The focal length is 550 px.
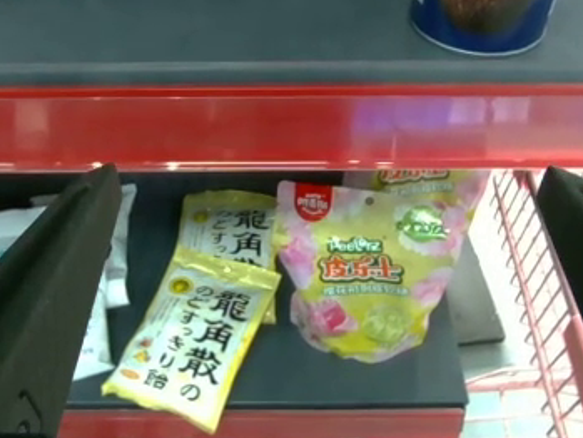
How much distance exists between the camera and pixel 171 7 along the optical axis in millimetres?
280

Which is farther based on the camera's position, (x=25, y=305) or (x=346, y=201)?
(x=346, y=201)

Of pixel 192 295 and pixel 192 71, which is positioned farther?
pixel 192 295

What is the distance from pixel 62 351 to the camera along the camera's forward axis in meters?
0.09

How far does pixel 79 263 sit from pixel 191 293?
554 millimetres

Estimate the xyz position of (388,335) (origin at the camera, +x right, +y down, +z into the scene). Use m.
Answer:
(0.101, 0.121, 0.577)

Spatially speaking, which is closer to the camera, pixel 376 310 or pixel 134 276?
pixel 376 310

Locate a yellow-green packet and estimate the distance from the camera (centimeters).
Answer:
[363, 263], 51.9 centimeters

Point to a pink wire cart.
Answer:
(538, 318)

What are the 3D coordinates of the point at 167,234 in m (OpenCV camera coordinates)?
(-0.161, 0.021, 0.720)

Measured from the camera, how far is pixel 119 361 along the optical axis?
60.2cm

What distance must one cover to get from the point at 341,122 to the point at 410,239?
0.924ft

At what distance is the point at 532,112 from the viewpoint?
0.815 ft

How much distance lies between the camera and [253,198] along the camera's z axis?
2.373 ft

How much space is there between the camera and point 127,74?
0.24 meters

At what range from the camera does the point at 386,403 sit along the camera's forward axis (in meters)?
0.58

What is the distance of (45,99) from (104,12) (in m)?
0.07

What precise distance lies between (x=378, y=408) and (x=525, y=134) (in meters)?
0.40

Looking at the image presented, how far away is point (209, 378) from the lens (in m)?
0.57
